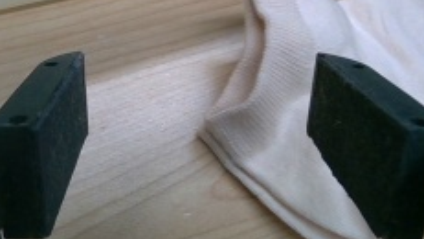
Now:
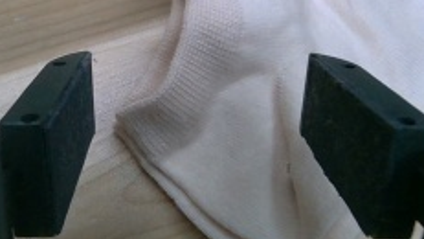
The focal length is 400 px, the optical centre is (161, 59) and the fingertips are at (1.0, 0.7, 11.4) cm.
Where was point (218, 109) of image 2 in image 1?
[292, 117]
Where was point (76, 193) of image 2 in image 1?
[169, 190]
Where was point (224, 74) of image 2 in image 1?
[297, 87]
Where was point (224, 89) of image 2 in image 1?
[297, 100]
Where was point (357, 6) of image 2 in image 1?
[392, 33]
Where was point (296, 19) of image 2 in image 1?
[350, 42]
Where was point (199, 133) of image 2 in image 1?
[275, 137]
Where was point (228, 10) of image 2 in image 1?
[301, 32]
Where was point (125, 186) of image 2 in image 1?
[212, 184]
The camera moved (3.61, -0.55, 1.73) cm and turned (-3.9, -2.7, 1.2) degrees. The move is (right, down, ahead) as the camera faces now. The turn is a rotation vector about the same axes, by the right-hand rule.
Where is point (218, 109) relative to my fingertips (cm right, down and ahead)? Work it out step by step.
Match in image 1: (292, 117)
Lens distortion: small
With the camera's turn undone = (292, 117) rotated by (3.9, 2.7, -1.2) degrees = (313, 87)
Parallax in x = 313 - 218 = 95 px
Pixels from centre = 313 - 161 = 152 px
Depth = (focal length × move right - pixels from centre × move ahead) / parallax = (400 × 3.61 - 152 × 1.73) / 95 = (1444 - 262.96) / 95 = 1181.04 / 95 = 12.4 cm
Right of the camera = (x - centre x) × depth / focal length = (218 - 161) × 12.4 / 400 = 1.8 cm
Down from the camera = (y - centre y) × depth / focal length = (109 - 59) × 12.4 / 400 = 1.6 cm
From the fingertips = (right, down, depth) - fingertips = (1.8, 1.6, 12.4) - (1.0, 0.7, 11.4) = (0.8, 0.9, 1.0) cm
Would the fingertips close on that exact spot? maybe
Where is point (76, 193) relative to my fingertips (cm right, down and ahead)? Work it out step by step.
Match in image 1: (169, 190)
Lens distortion: small
With the camera's turn undone = (169, 190) rotated by (3.9, 2.7, -1.2) degrees = (190, 160)
Parallax in x = 190 - 76 = 114 px
Pixels from centre = 190 - 161 = 29 px
Depth = (focal length × move right - pixels from centre × move ahead) / parallax = (400 × 3.61 - 29 × 1.73) / 114 = (1444 - 50.17) / 114 = 1393.83 / 114 = 12.2 cm
Right of the camera = (x - centre x) × depth / focal length = (76 - 161) × 12.2 / 400 = -2.6 cm
Down from the camera = (y - centre y) × depth / focal length = (193 - 59) × 12.2 / 400 = 4.1 cm
From the fingertips = (right, down, depth) - fingertips = (-2.6, 4.1, 12.2) - (1.0, 0.7, 11.4) = (-3.6, 3.4, 0.8) cm
Would the fingertips close on that exact spot? no
